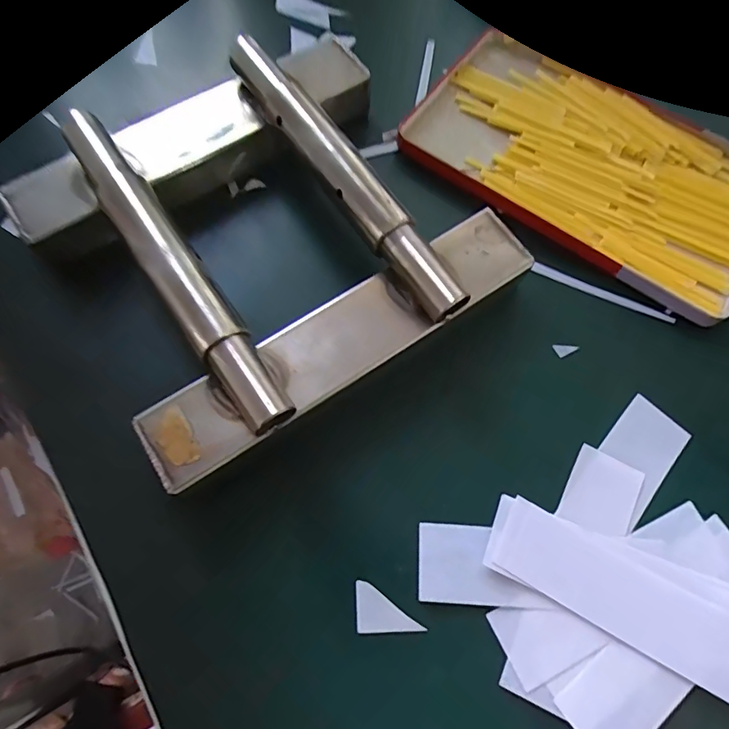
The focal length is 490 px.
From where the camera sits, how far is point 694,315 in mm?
257

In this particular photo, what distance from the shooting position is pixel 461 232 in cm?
24.2

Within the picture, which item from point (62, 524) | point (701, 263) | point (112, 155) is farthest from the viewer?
point (62, 524)

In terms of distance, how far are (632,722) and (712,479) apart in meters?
0.113

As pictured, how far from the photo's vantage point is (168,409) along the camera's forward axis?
0.204 metres

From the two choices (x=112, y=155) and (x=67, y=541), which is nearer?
(x=112, y=155)

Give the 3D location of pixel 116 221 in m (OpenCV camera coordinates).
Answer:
(-0.114, -0.066, 0.224)

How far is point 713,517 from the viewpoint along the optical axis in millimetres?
226

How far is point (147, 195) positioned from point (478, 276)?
0.537ft

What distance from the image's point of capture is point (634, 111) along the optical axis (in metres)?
0.300

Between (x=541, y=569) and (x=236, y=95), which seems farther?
(x=236, y=95)

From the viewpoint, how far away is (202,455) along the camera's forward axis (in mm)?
200

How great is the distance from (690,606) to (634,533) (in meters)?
0.035

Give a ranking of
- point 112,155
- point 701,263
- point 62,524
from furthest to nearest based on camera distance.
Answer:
point 62,524 > point 701,263 > point 112,155

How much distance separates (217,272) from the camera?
22.9 cm

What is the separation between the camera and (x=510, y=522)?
0.215 meters

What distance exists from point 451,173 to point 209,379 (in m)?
0.177

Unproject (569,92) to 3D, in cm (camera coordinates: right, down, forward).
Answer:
(12.4, -16.4, 30.4)

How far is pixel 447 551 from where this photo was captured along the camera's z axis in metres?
0.213

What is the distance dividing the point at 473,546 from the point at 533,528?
0.092 feet

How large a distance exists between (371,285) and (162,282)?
9.3cm

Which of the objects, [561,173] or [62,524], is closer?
[561,173]

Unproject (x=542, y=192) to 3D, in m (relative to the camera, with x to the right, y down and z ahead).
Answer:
(0.100, -0.097, 0.280)
